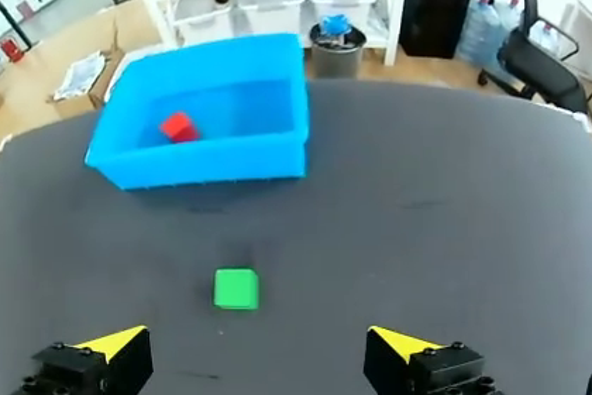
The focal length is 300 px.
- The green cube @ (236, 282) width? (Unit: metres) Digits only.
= 0.034
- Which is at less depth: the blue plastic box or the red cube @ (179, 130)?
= red cube
